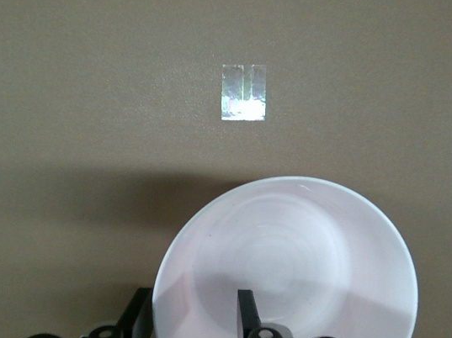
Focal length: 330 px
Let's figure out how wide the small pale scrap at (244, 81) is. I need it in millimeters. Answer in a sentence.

To fit around the small pale scrap at (244, 81), the fingers should spread 24 mm.

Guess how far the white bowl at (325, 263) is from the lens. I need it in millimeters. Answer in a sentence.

The distance between the lens and the white bowl at (325, 263) is 177 mm.

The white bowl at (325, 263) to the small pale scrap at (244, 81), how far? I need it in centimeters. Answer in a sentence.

The white bowl at (325, 263) and the small pale scrap at (244, 81) sit about 10.9 cm from each other.

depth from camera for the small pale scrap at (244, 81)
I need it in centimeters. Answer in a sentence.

The small pale scrap at (244, 81) appears at a camera distance of 17.7 cm.

